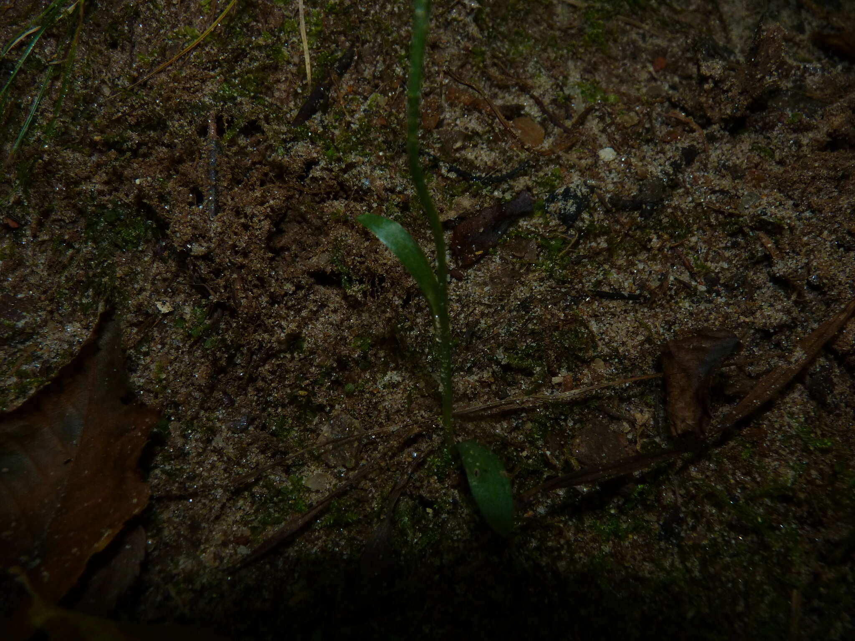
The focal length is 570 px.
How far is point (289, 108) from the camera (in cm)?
12.3
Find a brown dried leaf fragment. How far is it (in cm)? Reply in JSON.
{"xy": [693, 377], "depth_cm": 10.9}
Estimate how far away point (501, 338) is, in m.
0.12
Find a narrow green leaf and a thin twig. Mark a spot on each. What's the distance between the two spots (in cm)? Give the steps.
Narrow green leaf: at (405, 254), depth ≈ 9.1 cm
Thin twig: at (543, 397), depth ≈ 11.3 cm
Gap in the image plane ≈ 3.7 cm
Depth gap = 11.3 - 9.1 = 2.2 cm
Straight-line distance = √(gap in the image plane² + depth gap²) = √(3.7² + 2.2²) = 4.3 cm
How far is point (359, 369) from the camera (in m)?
0.12
